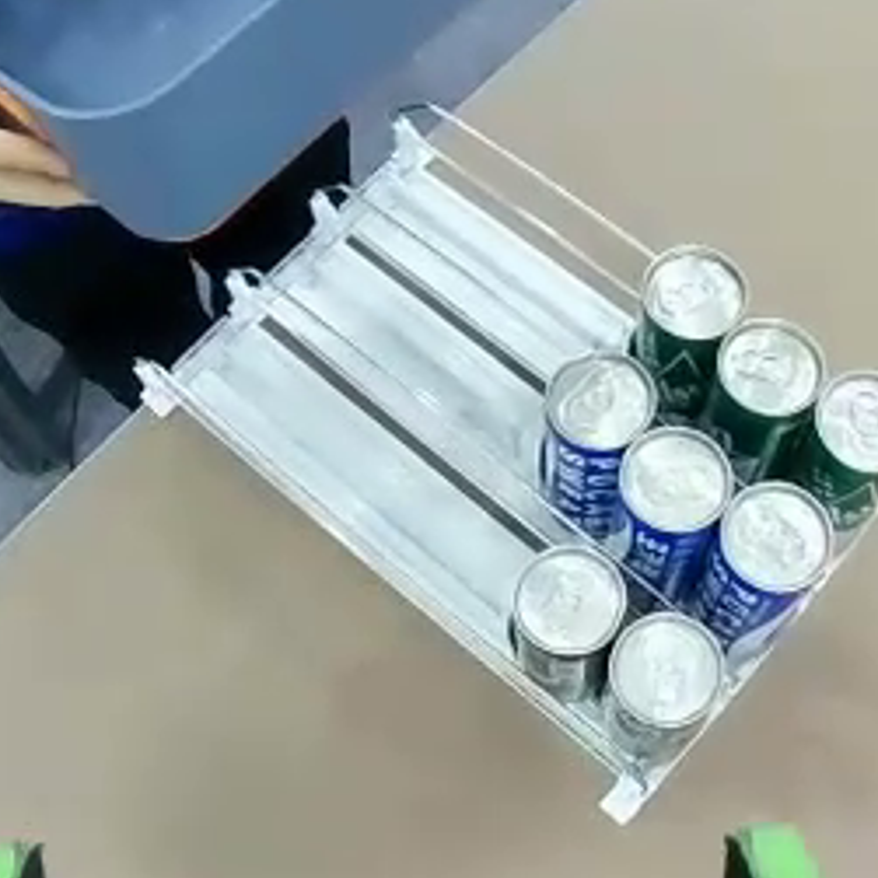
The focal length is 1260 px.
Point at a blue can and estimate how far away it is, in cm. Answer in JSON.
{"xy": [676, 484], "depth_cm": 55.8}
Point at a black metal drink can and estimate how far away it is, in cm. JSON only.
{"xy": [690, 292], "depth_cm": 59.5}
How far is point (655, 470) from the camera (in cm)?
56.1
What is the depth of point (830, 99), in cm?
79.2
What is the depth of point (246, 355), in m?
0.761
